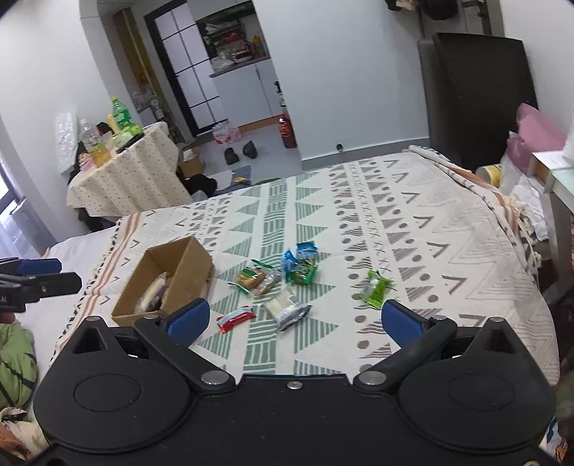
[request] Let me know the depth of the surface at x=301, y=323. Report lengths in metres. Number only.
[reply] 0.43
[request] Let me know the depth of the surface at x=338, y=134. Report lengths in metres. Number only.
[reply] 1.66
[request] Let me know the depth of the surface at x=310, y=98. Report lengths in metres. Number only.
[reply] 1.51
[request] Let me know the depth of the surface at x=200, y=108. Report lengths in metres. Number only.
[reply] 3.14
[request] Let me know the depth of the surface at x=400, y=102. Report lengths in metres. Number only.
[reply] 1.47
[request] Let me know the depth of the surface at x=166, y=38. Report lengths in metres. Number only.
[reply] 2.42
